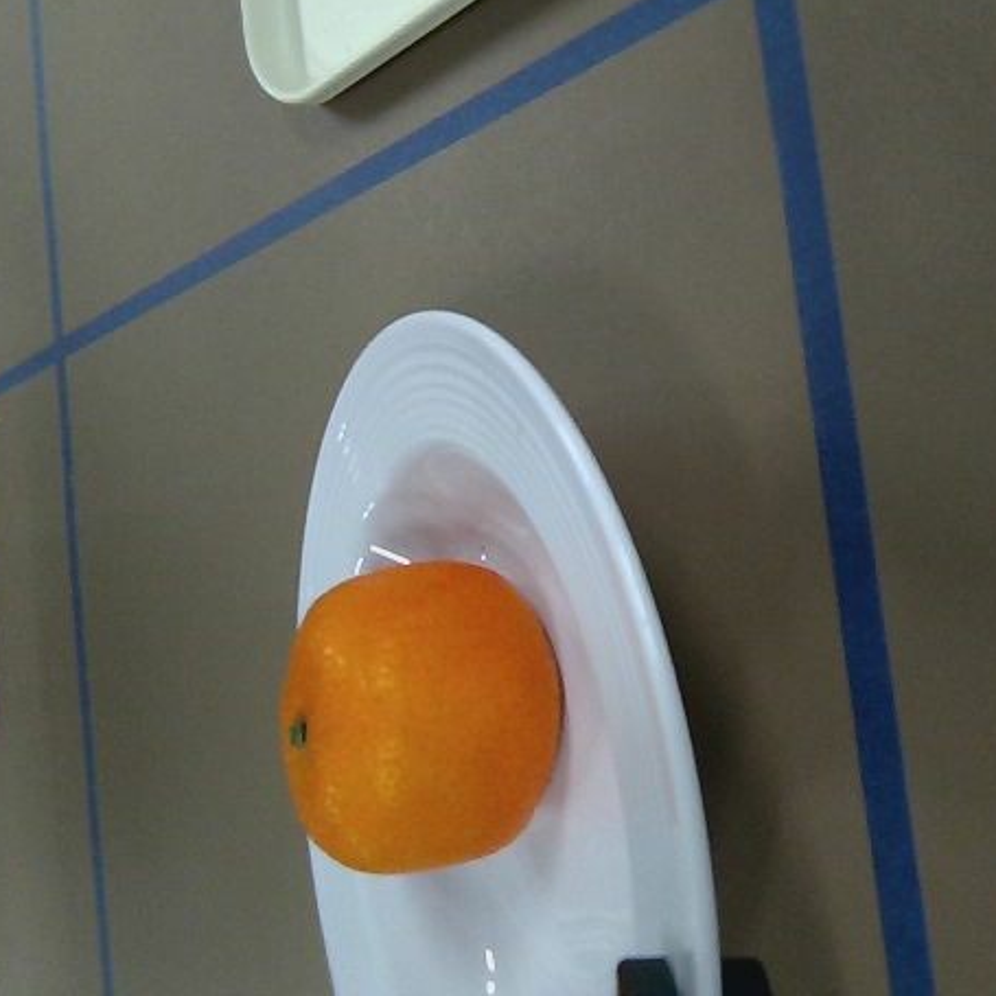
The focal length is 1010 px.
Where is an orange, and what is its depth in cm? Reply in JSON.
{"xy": [421, 690], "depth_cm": 20.7}
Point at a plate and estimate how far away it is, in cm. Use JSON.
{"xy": [452, 458], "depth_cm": 22.7}
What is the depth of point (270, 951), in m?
0.369
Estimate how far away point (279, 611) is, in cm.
36.3
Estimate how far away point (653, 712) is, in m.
0.152
